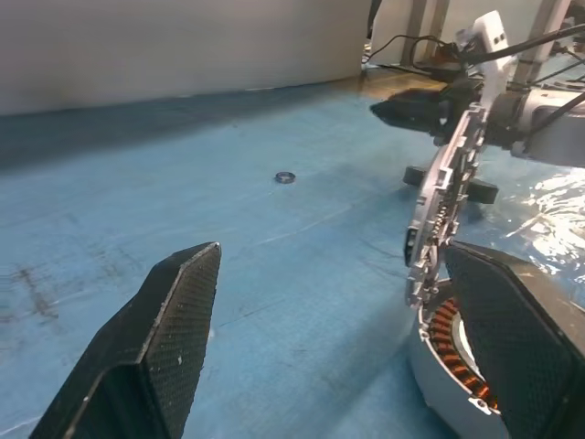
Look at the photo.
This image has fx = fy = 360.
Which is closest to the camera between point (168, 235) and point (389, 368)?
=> Point (389, 368).
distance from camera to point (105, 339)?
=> 64 mm.
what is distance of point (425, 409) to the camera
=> 168 mm.
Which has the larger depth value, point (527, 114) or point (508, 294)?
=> Point (527, 114).
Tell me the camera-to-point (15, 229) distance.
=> 269 mm.
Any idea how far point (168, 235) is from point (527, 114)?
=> 295 mm.
